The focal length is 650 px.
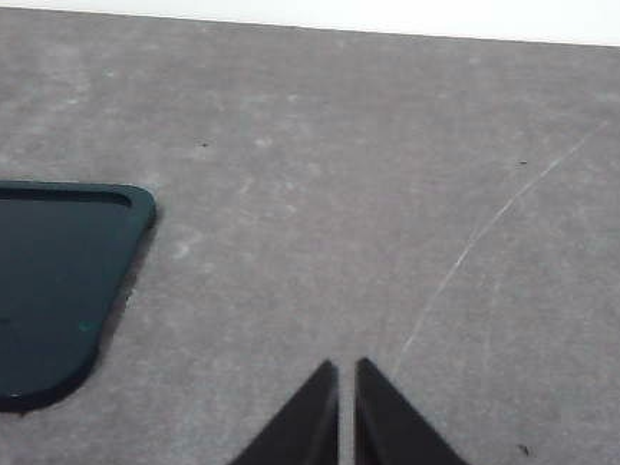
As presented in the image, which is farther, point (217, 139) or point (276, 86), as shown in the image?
point (276, 86)

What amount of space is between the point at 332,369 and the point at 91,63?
51.9 centimetres

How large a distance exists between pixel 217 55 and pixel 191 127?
157mm

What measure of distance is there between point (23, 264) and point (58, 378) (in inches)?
3.40

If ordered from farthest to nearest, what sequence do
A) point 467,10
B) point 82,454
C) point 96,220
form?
1. point 467,10
2. point 96,220
3. point 82,454

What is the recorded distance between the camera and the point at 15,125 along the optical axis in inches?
18.19

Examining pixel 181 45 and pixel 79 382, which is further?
pixel 181 45

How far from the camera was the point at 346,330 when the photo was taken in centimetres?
30.3

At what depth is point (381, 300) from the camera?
32.2 cm

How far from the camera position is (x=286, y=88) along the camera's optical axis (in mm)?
547

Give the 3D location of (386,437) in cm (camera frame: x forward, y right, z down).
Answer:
(9.1, 1.1, 2.9)

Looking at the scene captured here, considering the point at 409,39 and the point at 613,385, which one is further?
the point at 409,39

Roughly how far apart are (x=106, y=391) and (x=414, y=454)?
208mm

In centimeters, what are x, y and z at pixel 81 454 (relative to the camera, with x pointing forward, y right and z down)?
(24.3, -8.3, 8.1)

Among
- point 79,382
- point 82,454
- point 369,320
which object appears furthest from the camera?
point 369,320

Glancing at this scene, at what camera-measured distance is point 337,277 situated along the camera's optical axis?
13.24 inches

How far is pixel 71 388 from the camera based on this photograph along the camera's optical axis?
26.8 centimetres

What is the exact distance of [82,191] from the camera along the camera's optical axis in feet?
1.255

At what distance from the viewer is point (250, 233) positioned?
1.200 ft

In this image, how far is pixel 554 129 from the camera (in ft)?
1.654

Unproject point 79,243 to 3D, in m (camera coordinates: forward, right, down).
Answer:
(0.345, -0.120, 0.006)

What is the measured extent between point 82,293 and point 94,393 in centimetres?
6.2

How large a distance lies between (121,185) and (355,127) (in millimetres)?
185
